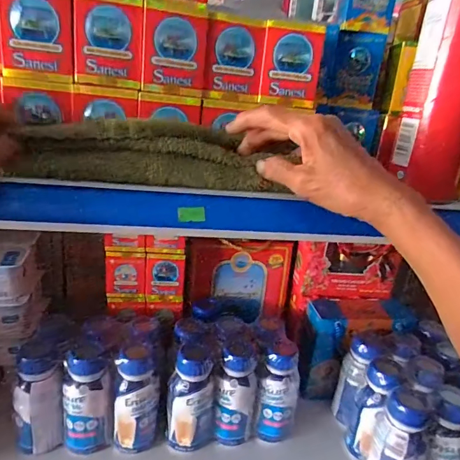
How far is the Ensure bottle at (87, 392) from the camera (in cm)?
48.5
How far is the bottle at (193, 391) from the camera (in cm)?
50.6
